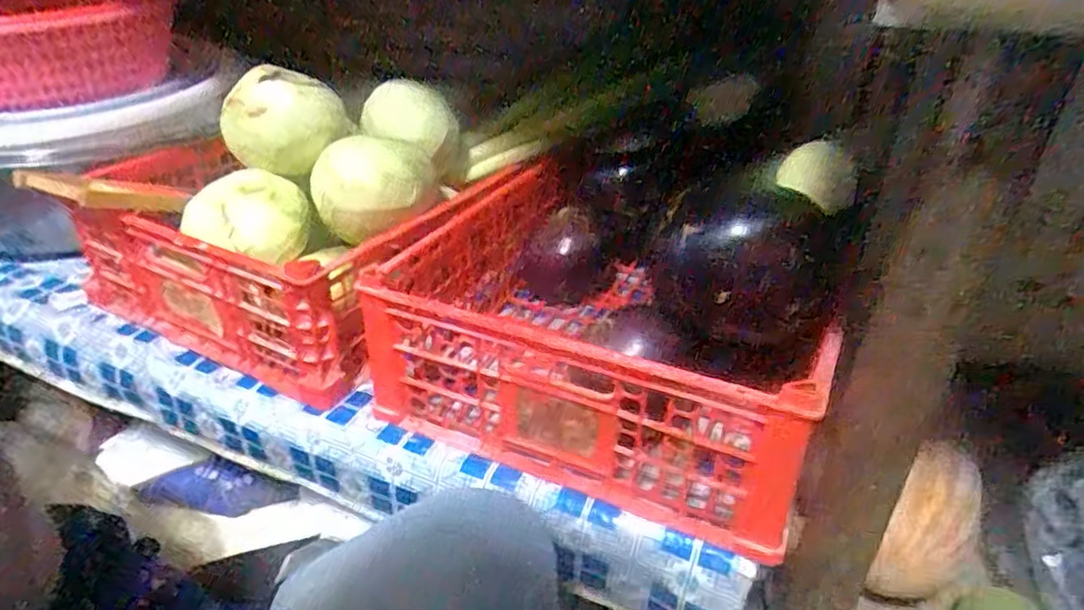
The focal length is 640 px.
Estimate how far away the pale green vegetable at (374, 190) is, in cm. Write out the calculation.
Opposite edges: (309, 191), (439, 191)
True span ≈ 12.0 cm
Span in the image = 439 - 309 = 130 px
Depth = focal length · true span / span in the image = 640 · 12.0 / 130 = 59.1 cm
